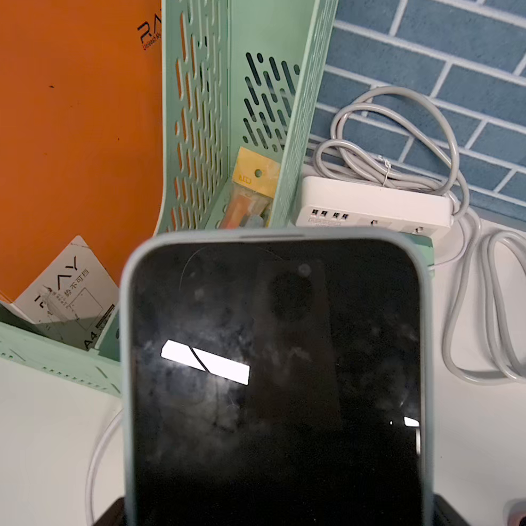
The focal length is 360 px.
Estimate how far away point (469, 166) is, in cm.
43.4
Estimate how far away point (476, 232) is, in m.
0.417
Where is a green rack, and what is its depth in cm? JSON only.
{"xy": [249, 10], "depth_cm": 27.9}
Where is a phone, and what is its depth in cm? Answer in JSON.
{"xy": [227, 300], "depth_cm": 8.0}
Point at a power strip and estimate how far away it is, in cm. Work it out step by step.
Location: (338, 203)
Opposite edges: (300, 200), (452, 216)
Size in the image = sqrt((452 - 300)^2 + (216 - 200)^2) = 153 px
Real size: about 15.8 cm
Depth = focal length * real size / size in the image = 360 * 15.8 / 153 = 37.2 cm
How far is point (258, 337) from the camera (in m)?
0.080
